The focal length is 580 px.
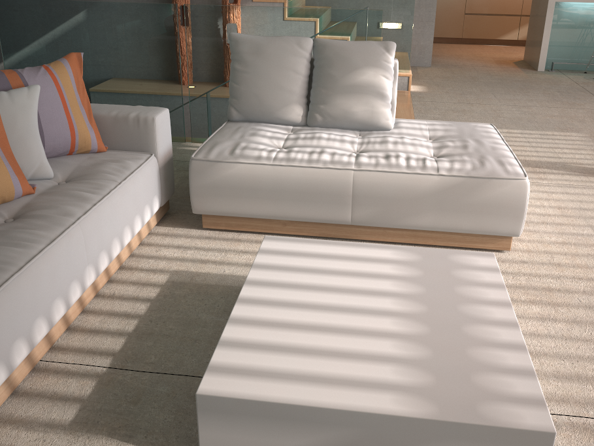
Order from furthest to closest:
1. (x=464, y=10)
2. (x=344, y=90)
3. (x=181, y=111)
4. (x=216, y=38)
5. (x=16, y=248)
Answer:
(x=464, y=10), (x=181, y=111), (x=216, y=38), (x=344, y=90), (x=16, y=248)

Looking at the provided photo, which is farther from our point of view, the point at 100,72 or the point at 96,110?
the point at 100,72

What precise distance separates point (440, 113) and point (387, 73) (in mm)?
2070

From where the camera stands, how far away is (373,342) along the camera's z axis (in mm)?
1741

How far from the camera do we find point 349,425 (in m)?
1.52

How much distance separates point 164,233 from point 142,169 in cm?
40

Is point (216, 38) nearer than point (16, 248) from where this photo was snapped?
No

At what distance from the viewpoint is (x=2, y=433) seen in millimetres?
1761

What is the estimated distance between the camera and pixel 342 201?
8.87 ft

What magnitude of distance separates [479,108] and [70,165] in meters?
3.80

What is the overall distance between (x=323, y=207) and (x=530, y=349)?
1084mm

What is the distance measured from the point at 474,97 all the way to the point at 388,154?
3.23 meters

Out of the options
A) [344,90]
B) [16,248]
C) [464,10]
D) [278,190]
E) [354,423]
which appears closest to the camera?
[354,423]

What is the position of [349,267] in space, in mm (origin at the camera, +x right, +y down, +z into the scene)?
(193, 161, 2124)

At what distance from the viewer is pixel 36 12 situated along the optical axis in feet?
12.9

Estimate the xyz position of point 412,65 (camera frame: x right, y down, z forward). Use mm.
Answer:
(1445, -1968, 7037)

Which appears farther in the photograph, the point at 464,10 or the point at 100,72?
the point at 464,10

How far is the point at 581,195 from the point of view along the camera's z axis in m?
3.38

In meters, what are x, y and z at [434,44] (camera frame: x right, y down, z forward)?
(2.15, -2.78, 8.74)

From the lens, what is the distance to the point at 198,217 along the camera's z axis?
307 centimetres

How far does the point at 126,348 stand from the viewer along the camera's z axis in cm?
211

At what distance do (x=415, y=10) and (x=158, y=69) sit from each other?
3.95 meters

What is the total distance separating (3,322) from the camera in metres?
1.73
